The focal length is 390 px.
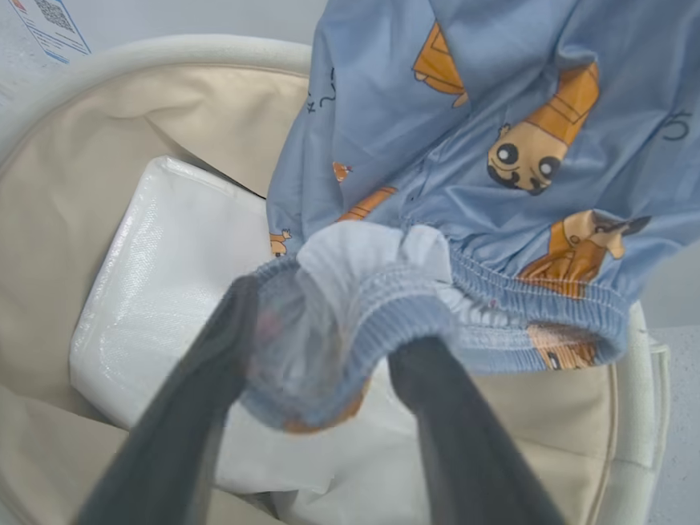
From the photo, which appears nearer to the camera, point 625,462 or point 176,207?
point 625,462

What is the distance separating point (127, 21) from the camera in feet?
0.82

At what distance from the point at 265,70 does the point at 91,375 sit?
0.21m

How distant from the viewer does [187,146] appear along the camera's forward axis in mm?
248

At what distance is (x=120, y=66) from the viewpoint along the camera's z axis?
19.3 centimetres

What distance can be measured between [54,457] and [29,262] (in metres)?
0.11

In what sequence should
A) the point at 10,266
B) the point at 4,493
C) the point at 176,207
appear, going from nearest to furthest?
the point at 4,493 → the point at 10,266 → the point at 176,207

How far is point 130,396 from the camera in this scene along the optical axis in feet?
0.76

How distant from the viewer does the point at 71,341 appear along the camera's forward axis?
9.01 inches

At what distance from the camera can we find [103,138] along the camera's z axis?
8.72 inches

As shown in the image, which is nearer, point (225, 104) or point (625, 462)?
point (625, 462)

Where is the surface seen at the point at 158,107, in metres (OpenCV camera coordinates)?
(-0.115, -0.093, 0.224)

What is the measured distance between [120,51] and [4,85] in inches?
11.28

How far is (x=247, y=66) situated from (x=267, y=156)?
6.1cm

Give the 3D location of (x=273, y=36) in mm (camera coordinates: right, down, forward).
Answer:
(-43, -126, 208)

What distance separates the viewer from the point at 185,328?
10.20 inches

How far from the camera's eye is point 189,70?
20.5 centimetres

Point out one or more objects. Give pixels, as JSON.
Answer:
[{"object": "elastic waistband", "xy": [366, 311]}]
